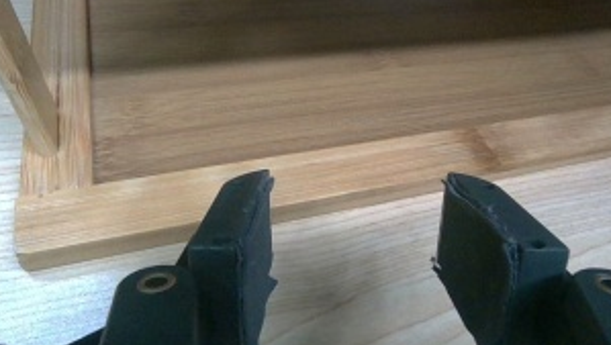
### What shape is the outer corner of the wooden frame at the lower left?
It is a roughly right-angled corner with a slightly rounded tip.

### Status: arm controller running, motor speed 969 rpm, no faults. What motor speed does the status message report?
The reported motor speed is 969 rpm.

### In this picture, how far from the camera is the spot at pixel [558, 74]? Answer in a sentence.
I'd say 21.0 centimeters.

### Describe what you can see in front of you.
A wooden object with a raised frame around a flat, darker panel rests on a pale wood-grain surface. A slanting wooden piece meets the frame at the left. Your two dark gripper fingers are open in the foreground, near the frame's front edge.

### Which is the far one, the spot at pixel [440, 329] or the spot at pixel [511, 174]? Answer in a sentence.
The spot at pixel [511, 174] lies farther out.

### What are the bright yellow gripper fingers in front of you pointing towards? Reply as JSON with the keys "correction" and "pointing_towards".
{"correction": "the gripper fingers are black or dark, not bright yellow", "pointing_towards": "the edge of a wooden frame"}

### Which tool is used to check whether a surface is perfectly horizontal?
A spirit level.

